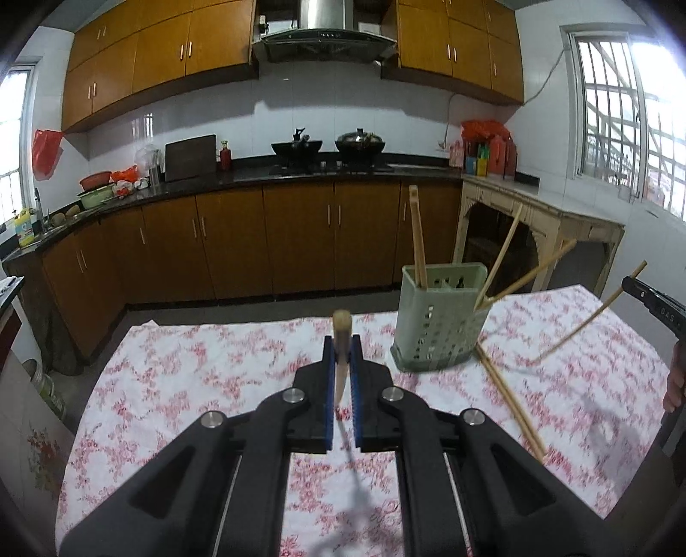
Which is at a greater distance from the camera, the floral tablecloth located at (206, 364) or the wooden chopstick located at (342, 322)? floral tablecloth
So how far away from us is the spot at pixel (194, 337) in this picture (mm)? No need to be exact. 407
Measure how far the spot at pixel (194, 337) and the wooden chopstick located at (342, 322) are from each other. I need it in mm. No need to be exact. 408
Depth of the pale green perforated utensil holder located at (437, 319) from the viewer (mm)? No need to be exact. 314
